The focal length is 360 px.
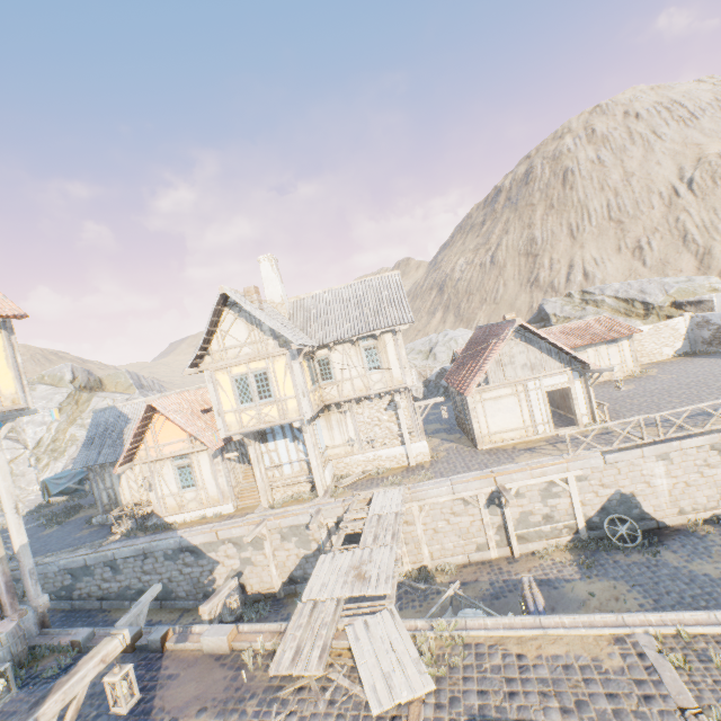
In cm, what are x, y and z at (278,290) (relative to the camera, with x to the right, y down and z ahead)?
(-438, -378, 1933)

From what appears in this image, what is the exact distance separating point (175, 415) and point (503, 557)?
15.7m

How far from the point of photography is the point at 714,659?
19.0 ft

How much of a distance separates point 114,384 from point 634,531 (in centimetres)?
5355

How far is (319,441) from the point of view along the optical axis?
1795cm

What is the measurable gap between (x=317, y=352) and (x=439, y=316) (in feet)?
206

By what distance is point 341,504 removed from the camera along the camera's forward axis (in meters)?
15.3

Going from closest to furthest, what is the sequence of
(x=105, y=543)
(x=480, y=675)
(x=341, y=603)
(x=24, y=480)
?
1. (x=480, y=675)
2. (x=341, y=603)
3. (x=105, y=543)
4. (x=24, y=480)

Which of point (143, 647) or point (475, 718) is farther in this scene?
point (143, 647)

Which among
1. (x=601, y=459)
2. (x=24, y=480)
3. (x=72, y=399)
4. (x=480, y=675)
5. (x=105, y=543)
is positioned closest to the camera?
(x=480, y=675)

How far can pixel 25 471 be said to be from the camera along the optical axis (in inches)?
1356

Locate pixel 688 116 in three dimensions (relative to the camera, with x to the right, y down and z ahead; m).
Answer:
(59.95, -44.53, 65.81)

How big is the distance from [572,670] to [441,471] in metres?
10.3

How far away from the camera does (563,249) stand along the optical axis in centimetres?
6112

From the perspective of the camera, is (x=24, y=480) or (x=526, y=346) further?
(x=24, y=480)

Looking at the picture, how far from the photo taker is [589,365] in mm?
16797

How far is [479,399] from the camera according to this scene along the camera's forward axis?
18.2m

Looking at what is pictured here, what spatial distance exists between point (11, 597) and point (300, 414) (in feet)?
33.6

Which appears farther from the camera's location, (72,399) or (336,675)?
(72,399)

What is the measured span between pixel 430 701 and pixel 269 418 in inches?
434

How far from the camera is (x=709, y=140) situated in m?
60.2

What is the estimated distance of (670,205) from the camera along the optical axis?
53.8 metres

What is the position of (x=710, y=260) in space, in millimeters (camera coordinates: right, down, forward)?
(42391, -12082, 43688)
